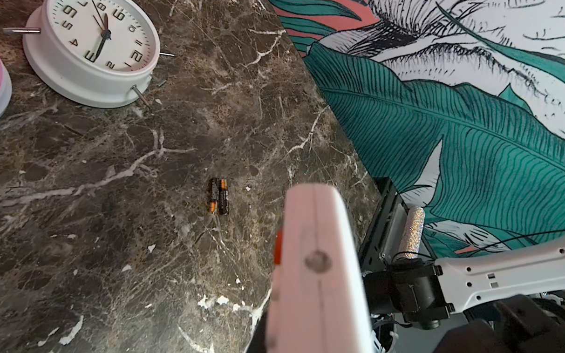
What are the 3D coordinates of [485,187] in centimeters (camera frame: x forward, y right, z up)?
(66.6, 45.2, -2.3)

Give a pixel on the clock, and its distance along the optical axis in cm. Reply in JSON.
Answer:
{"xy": [95, 39], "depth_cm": 31.4}

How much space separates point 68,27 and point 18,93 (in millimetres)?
71

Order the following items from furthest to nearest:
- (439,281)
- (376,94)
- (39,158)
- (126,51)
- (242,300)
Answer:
(376,94) > (439,281) > (242,300) > (126,51) > (39,158)

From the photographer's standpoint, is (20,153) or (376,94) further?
(376,94)

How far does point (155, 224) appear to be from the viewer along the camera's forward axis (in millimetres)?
352

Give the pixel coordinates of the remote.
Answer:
(320, 313)

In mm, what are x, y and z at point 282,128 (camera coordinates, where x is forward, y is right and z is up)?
(542, 1, 79)

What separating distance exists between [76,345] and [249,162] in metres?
0.265

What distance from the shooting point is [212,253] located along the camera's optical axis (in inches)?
15.27

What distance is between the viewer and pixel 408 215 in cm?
74.9

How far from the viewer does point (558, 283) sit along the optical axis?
368mm

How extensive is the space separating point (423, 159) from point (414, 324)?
1.180 feet

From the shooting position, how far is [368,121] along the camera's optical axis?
72.7 centimetres

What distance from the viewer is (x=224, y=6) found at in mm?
528

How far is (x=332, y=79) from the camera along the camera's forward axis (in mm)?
721

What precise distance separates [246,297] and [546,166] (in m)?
0.619

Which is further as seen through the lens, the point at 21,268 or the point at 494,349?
the point at 21,268

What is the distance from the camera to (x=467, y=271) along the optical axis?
0.425m
